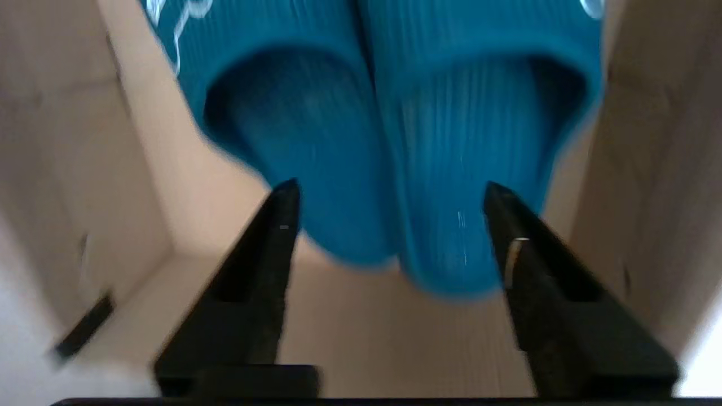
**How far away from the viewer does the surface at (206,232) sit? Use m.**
Approximately 0.314m.

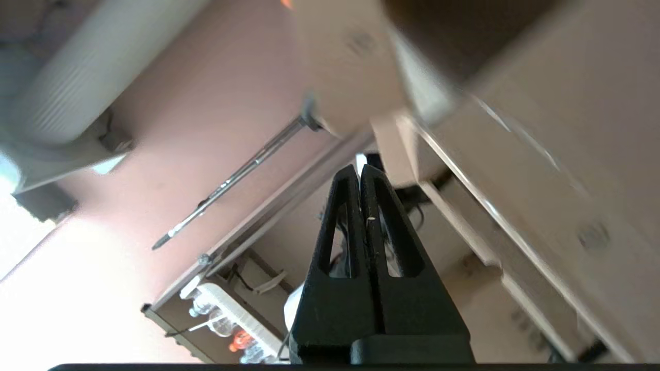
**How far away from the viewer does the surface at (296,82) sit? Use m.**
Approximately 1.196m.

